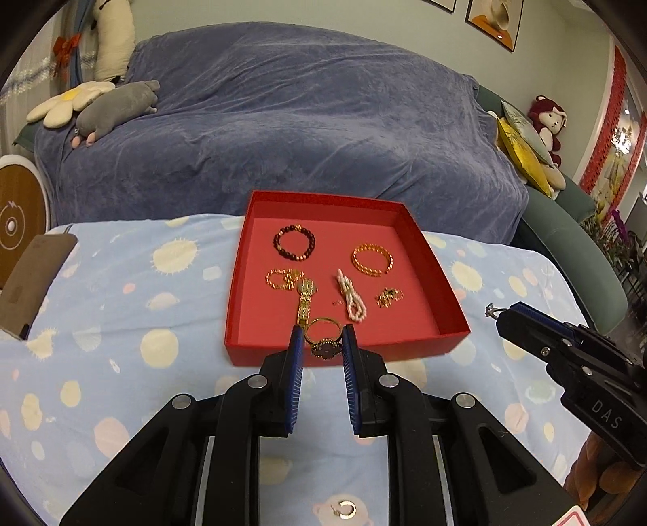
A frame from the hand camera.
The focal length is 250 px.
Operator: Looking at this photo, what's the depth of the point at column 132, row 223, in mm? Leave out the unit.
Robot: 317
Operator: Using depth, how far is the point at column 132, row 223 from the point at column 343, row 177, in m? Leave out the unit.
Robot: 0.610
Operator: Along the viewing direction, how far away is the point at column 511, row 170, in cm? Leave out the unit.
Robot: 95.0
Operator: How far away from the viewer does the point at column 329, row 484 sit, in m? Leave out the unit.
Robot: 0.153
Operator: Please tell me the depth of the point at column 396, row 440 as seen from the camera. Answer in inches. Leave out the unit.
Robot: 2.1
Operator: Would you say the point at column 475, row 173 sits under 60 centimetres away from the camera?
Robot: no
